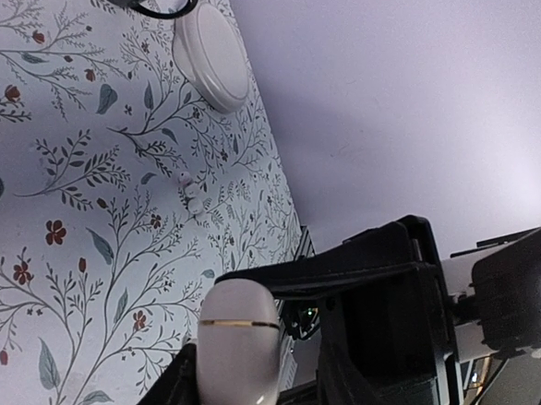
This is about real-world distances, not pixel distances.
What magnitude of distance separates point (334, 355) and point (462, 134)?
0.686m

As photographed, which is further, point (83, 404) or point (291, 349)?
point (291, 349)

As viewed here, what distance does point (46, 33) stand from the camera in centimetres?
16.7

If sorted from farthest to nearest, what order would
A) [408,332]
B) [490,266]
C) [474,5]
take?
[474,5] → [408,332] → [490,266]

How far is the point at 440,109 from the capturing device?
59.5 centimetres

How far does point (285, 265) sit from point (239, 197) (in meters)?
0.339

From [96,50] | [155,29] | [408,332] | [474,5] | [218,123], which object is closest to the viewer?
[408,332]

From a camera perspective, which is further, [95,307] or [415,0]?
[415,0]

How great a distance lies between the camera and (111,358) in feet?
0.597

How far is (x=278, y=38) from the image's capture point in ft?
2.043

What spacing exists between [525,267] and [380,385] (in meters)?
0.067

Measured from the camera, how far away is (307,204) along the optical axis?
748 millimetres

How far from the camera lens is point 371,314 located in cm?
13.9

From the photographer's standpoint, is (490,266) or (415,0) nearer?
(490,266)

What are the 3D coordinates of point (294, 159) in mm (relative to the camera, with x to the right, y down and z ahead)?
(54, -99, 714)

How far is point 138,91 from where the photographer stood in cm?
26.8

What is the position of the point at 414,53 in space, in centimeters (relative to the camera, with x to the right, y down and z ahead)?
(30.7, -31.3, 56.6)

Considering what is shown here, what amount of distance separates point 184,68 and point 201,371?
1.164 ft

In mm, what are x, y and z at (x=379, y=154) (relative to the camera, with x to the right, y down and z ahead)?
(243, -106, 665)

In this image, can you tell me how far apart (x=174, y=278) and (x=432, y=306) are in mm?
223

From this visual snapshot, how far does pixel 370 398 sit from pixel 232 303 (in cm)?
4.3

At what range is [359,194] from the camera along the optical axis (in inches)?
27.95

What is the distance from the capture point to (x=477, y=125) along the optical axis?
0.584m
